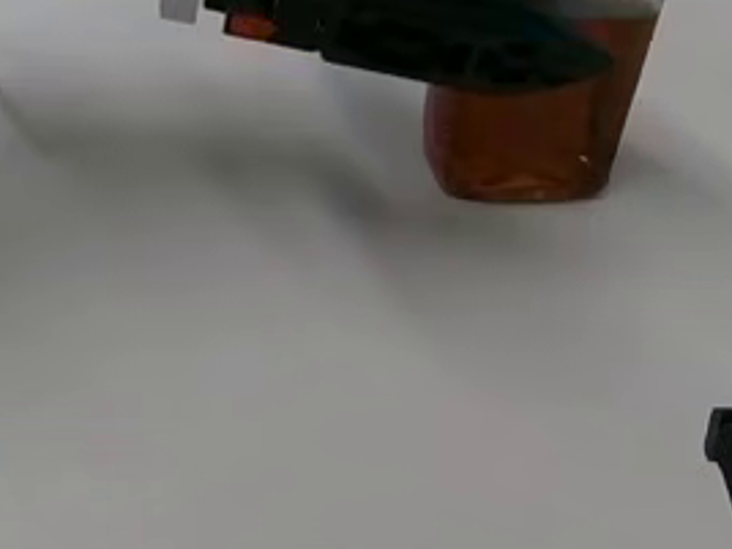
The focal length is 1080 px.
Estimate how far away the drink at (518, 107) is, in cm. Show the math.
True span ≈ 5.9 cm
Edge pixels: (427, 107), (629, 107)
Span in pixels = 629 - 427 = 202 px
Distance from the camera = focal length · true span / span in pixels = 1080 · 5.9 / 202 = 31.5 cm
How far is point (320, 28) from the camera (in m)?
0.284
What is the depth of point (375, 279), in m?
0.308
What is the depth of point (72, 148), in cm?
35.8
